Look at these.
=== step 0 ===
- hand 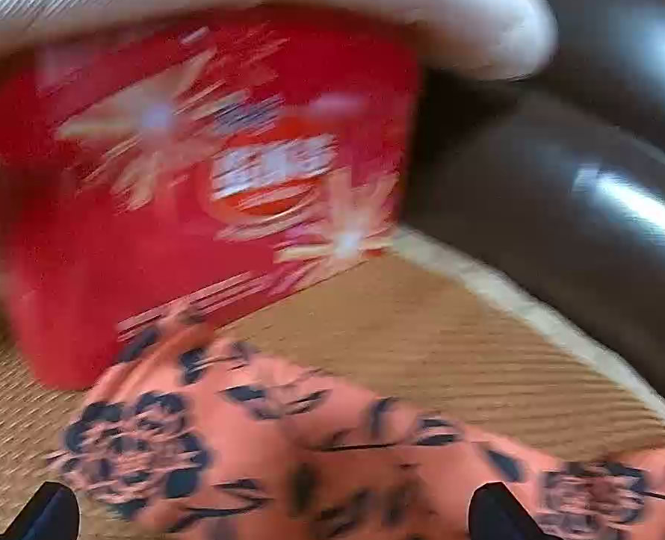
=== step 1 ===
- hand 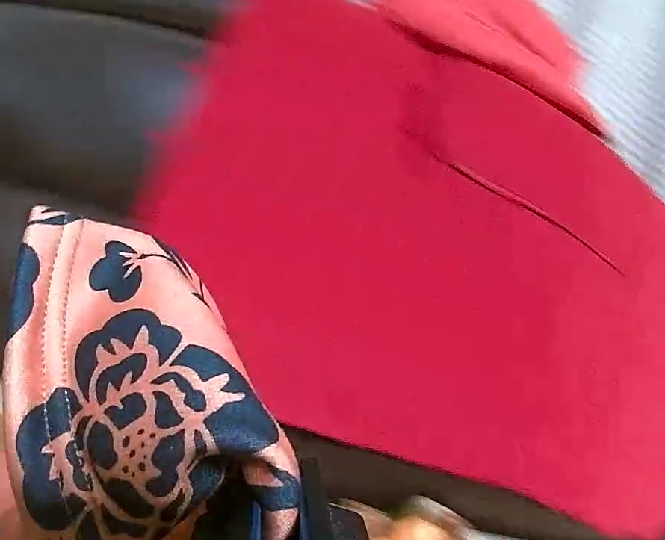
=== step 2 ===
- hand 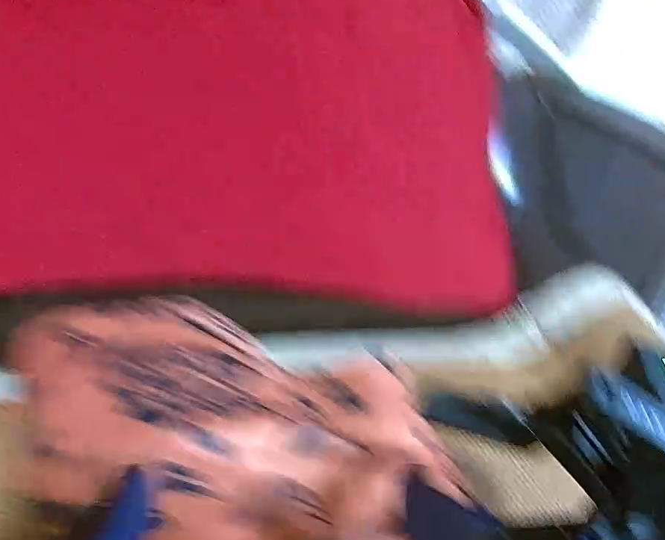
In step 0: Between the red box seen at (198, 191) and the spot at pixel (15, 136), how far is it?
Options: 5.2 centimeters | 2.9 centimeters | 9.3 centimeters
9.3 centimeters
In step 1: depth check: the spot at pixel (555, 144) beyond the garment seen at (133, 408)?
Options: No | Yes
Yes
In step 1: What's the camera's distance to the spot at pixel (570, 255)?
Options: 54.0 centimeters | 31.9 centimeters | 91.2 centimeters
54.0 centimeters
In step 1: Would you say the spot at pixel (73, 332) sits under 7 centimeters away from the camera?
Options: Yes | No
No
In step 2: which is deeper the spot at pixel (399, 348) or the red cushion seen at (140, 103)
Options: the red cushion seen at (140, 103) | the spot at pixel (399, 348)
the spot at pixel (399, 348)
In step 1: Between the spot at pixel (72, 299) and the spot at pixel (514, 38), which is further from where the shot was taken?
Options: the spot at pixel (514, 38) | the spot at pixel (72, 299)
the spot at pixel (514, 38)
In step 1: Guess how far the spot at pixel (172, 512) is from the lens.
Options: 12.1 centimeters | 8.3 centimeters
8.3 centimeters
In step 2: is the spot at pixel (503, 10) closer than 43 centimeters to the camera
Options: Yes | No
No
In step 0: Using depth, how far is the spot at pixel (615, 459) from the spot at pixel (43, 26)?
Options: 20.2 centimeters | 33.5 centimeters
33.5 centimeters
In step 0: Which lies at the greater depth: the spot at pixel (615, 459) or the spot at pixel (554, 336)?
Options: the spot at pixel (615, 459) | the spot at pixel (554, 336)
the spot at pixel (554, 336)
